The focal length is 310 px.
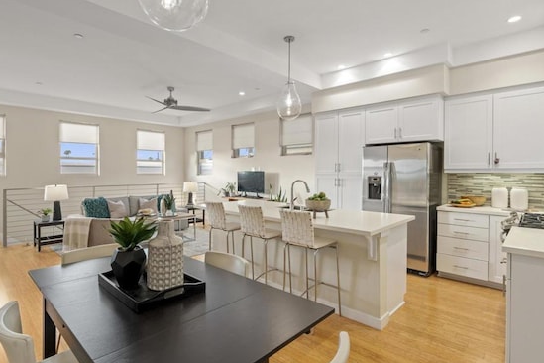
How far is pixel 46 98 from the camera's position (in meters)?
6.21

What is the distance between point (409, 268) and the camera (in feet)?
14.0

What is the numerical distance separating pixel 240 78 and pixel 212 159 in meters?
3.52

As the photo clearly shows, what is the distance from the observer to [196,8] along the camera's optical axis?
59.2 inches

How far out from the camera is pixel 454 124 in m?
4.17

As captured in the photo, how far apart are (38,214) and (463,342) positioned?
24.1 feet

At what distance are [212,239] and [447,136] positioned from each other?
349cm

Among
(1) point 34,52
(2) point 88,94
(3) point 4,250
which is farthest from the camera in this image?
(2) point 88,94

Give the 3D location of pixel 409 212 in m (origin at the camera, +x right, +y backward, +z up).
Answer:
(1.84, -4.19, -0.42)

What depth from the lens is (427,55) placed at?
4.01m

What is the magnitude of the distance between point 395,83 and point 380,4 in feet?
5.13

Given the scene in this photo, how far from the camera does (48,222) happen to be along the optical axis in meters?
5.34

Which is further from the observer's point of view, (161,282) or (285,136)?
(285,136)

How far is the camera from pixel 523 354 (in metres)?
1.91

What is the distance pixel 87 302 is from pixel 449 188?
184 inches

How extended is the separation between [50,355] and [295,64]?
425 centimetres

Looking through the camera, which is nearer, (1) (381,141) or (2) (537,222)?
(2) (537,222)

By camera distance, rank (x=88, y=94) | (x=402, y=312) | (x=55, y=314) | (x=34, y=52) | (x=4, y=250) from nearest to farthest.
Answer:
(x=55, y=314) < (x=402, y=312) < (x=34, y=52) < (x=4, y=250) < (x=88, y=94)

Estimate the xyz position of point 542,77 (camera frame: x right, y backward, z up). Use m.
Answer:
(3.02, -3.53, 1.16)

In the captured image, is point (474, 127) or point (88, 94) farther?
point (88, 94)

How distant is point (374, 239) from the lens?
2.64 meters

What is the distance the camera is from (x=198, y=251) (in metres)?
5.20

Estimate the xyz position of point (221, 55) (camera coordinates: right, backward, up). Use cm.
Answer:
(-60, -358, 149)
